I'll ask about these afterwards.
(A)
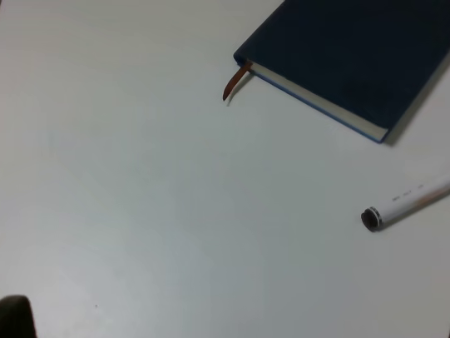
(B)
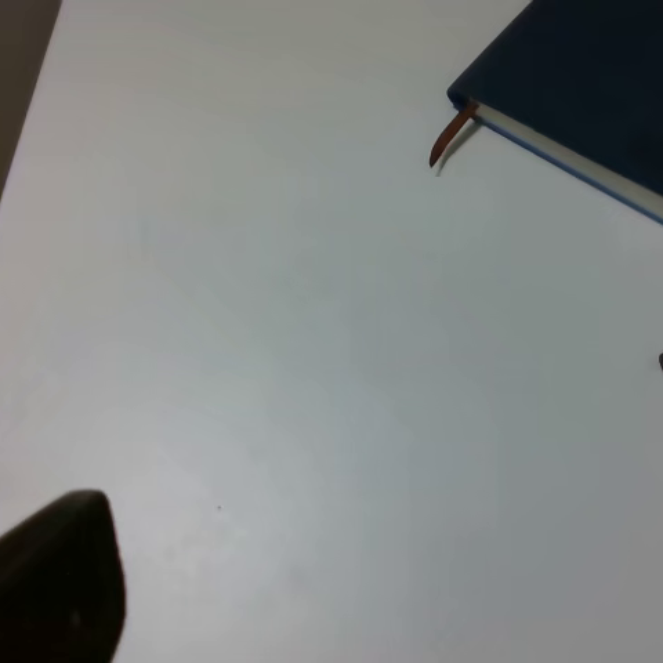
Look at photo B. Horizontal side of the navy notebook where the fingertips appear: left
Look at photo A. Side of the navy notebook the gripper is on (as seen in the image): left
